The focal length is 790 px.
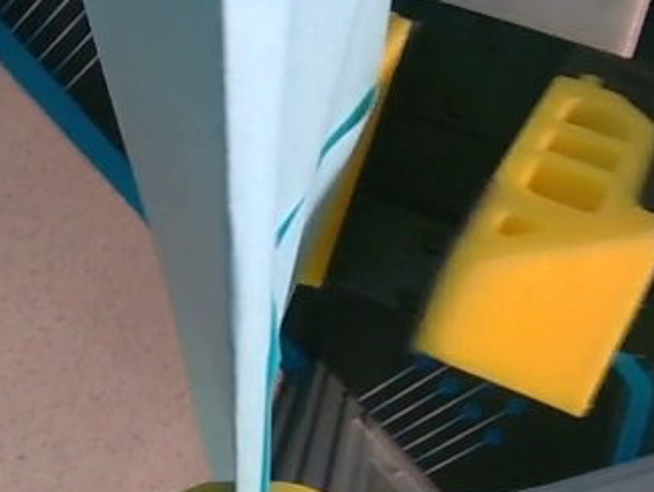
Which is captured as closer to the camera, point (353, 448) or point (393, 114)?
point (393, 114)

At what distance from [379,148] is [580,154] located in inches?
2.35

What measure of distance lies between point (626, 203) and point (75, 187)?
58.7cm

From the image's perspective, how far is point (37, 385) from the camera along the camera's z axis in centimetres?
48.6

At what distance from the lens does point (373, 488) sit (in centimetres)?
75.0

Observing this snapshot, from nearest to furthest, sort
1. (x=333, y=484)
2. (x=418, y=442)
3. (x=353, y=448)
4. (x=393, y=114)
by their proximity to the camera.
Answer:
(x=393, y=114) < (x=333, y=484) < (x=353, y=448) < (x=418, y=442)

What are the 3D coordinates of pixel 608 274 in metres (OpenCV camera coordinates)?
(0.037, 0.004, 0.109)

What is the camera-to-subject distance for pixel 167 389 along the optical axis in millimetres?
591

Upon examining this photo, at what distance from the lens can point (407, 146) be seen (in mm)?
178

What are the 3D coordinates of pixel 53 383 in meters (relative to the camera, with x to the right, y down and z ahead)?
(-0.178, 0.090, 0.498)

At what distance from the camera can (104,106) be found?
2.424ft

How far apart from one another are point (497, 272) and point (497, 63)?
0.08 metres

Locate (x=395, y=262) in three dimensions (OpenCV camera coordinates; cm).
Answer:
(1.5, 0.4, 18.5)

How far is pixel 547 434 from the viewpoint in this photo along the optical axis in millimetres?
808

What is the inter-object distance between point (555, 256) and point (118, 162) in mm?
679

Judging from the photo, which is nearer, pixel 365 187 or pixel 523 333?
pixel 523 333

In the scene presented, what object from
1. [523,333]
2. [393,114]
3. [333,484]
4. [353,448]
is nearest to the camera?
[523,333]

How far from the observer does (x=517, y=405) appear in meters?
0.80

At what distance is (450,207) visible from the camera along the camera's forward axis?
18.1cm

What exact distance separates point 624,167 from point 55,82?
694 millimetres

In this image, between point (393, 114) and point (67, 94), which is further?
point (67, 94)

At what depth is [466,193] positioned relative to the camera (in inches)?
7.04

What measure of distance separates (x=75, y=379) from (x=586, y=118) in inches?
17.77
